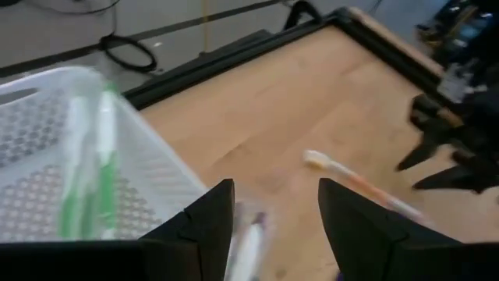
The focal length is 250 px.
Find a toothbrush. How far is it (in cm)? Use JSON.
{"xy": [316, 158], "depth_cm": 34.9}
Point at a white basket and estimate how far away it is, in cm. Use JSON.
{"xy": [158, 186], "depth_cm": 24.0}
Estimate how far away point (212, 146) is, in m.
0.314
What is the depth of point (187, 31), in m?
1.820
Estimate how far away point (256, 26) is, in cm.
214.7
